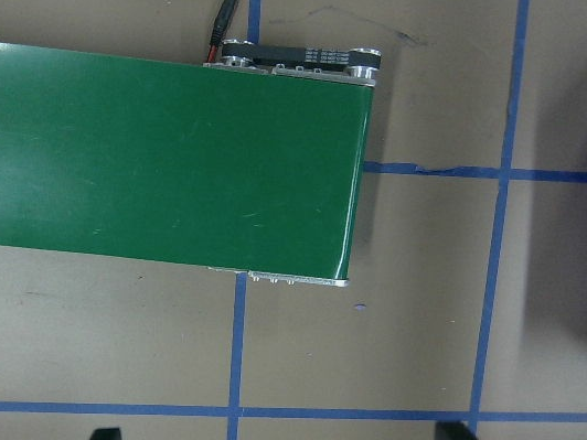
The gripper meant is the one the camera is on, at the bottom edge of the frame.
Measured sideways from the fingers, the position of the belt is 9.8 centimeters left.
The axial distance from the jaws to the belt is 24.0 centimeters.
